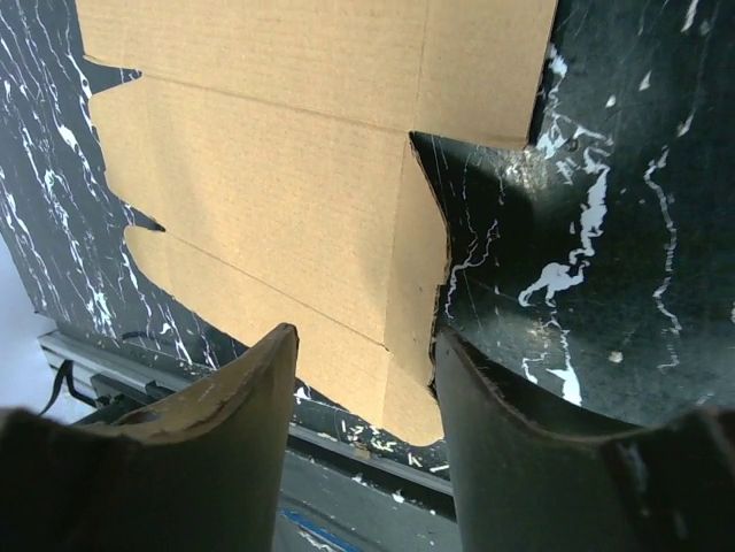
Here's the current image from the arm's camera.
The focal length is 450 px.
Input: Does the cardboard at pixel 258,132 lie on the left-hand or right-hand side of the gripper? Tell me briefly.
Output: Left!
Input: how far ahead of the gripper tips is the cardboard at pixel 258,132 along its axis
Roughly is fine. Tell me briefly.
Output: Roughly 10 centimeters ahead of the tips.
